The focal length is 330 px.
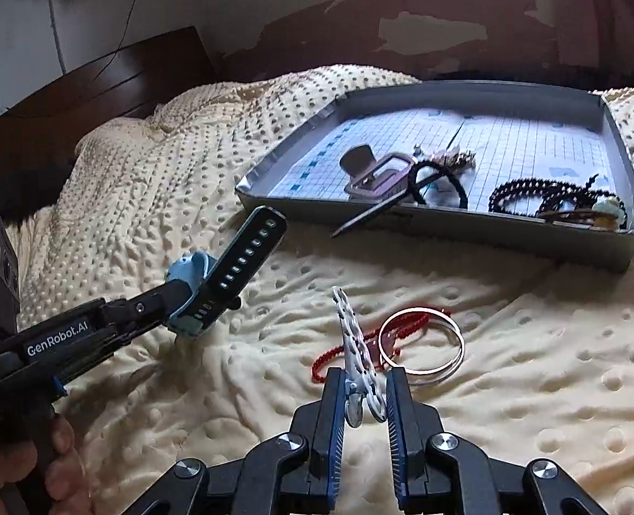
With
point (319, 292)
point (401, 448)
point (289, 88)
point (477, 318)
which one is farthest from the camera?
point (289, 88)

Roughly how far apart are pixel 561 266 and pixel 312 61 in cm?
133.4

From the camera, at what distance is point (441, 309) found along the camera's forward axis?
176 millimetres

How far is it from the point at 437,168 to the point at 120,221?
365 millimetres

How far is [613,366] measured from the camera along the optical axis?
0.099 metres

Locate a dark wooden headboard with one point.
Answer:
(105, 91)

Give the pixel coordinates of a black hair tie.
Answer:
(436, 180)

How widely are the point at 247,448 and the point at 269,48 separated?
151.9 centimetres

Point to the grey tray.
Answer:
(623, 232)

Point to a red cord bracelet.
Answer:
(411,323)

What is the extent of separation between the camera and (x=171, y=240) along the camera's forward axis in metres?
0.312

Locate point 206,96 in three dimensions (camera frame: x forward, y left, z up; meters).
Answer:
(0.857, 0.332, 0.474)

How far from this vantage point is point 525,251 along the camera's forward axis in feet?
0.592

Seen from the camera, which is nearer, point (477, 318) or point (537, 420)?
point (537, 420)

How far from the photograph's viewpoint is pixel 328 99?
19.41 inches

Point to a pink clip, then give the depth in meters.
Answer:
(374,172), 0.259 meters

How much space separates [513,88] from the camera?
0.995 feet

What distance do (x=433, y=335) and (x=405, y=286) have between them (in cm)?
4.1

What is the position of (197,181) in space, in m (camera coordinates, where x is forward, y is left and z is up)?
(0.383, 0.148, 0.094)

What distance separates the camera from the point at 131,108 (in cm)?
112.6

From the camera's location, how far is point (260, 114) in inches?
19.87

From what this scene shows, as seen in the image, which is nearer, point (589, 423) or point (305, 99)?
point (589, 423)

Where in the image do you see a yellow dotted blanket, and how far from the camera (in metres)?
(601,362), 0.104 metres
